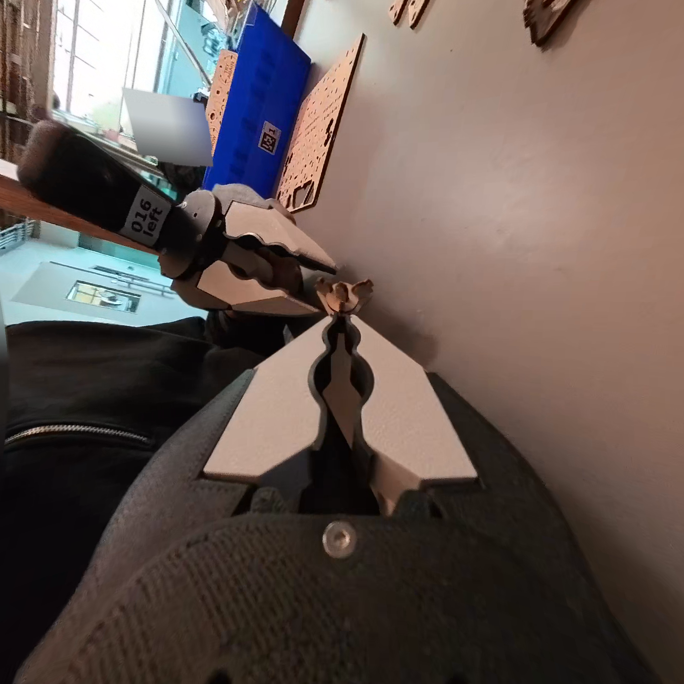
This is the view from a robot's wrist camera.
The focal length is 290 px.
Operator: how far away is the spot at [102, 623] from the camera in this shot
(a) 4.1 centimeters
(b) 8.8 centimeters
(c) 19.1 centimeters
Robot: a
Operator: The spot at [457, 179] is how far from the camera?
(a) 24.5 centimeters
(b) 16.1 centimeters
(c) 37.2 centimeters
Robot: b
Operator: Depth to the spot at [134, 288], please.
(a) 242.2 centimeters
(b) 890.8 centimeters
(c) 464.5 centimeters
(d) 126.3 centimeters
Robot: c
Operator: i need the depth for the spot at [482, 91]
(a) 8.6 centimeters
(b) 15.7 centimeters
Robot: b
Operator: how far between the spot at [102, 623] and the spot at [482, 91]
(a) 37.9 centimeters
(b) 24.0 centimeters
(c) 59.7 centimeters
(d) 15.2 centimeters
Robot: b
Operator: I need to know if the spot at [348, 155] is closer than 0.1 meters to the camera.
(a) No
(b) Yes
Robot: a
